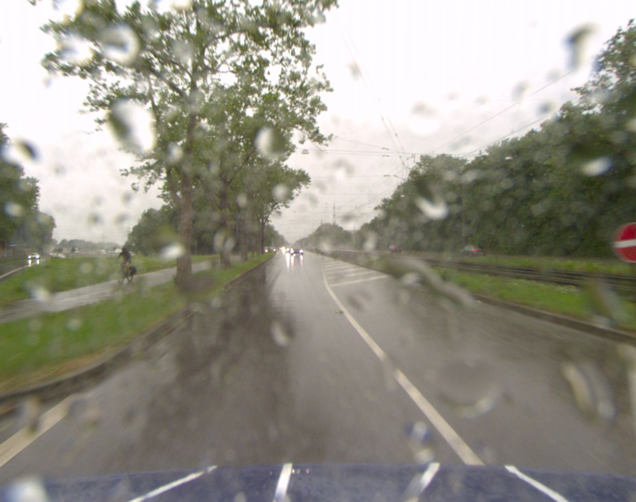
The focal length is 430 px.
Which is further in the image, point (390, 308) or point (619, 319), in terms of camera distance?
point (390, 308)

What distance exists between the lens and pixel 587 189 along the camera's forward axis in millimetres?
42644

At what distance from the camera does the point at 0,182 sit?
2125 inches

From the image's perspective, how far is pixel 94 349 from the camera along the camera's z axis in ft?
20.8

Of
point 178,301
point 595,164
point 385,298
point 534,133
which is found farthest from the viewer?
point 534,133

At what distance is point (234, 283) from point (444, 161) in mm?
67360

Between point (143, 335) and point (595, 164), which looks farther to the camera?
point (595, 164)

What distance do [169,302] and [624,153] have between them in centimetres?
4424

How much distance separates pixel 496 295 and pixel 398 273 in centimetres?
847

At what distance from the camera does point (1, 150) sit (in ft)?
147

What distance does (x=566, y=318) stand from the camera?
7.95 metres

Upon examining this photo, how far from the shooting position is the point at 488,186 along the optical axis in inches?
2346

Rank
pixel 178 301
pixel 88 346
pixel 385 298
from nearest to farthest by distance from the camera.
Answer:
1. pixel 88 346
2. pixel 178 301
3. pixel 385 298

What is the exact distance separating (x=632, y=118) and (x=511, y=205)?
24.2 metres

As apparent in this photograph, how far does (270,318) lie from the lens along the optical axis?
32.7 feet

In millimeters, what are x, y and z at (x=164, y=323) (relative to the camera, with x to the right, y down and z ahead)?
(-3112, 1472, 8562)

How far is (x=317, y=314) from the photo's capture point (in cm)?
997

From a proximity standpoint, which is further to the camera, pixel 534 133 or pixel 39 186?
pixel 39 186

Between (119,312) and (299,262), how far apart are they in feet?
202

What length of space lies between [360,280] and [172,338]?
11.5 m

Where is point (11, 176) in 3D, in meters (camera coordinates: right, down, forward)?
(-39.70, -9.58, 53.28)

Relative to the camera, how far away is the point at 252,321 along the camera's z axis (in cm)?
954

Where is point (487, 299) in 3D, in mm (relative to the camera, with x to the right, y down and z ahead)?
(4067, 1164, 10846)
